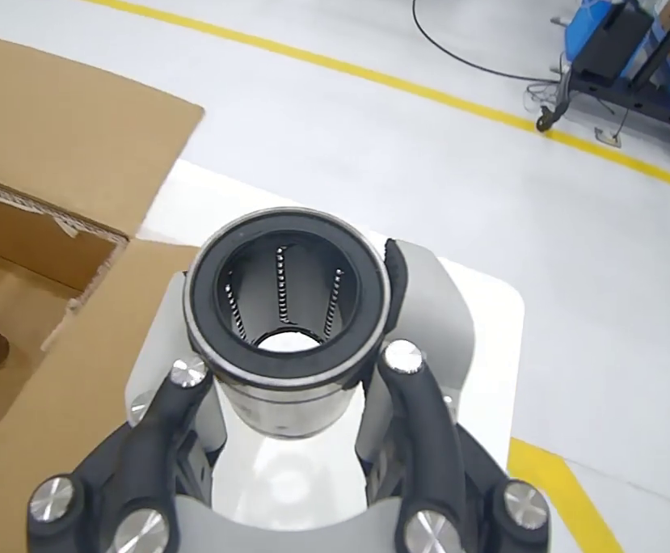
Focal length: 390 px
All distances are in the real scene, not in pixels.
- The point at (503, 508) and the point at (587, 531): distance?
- About 116.8 cm apart.
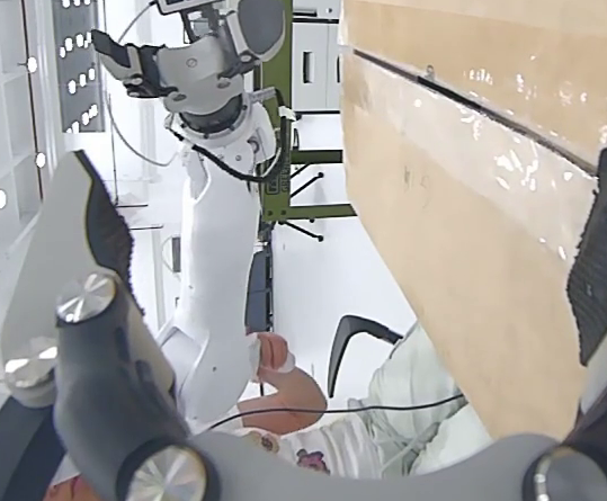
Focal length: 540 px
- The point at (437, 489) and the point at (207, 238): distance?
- About 49.4 cm apart.
